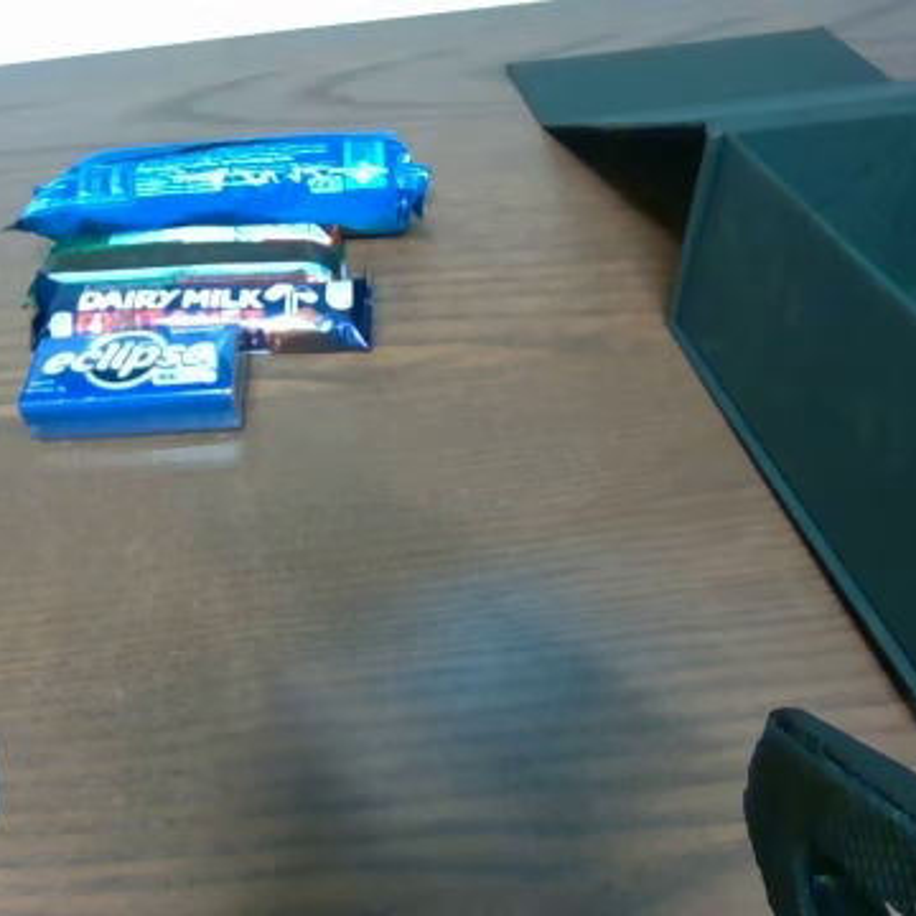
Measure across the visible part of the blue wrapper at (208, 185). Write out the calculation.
True size: about 17.0 cm
Edges: (41, 188), (428, 182)
Apparent size = sqrt((428 - 41)^2 + (188 - 182)^2) = 387 px
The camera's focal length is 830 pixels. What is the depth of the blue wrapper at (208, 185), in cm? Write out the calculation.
Distance = focal length * true size / apparent size = 830 * 17.0 / 387 = 36.5 cm
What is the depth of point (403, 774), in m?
0.22
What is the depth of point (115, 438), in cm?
30.8
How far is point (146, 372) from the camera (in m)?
0.30
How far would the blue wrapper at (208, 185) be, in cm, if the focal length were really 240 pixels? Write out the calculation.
Distance = focal length * true size / apparent size = 240 * 17.0 / 387 = 10.5 cm
